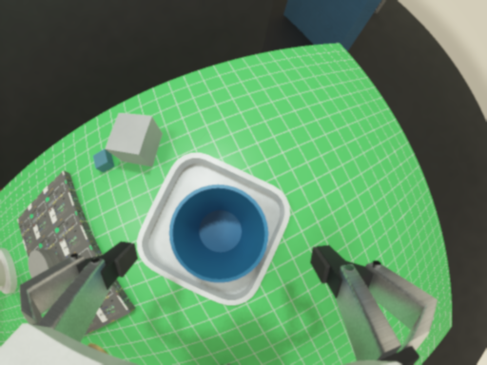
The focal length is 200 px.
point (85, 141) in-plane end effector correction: 23 cm to the left, then 7 cm up
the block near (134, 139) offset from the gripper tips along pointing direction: 12 cm
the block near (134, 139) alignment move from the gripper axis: 11 cm to the left, then 7 cm up
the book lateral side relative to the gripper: left
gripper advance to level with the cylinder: 5 cm
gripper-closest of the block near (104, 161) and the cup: the cup
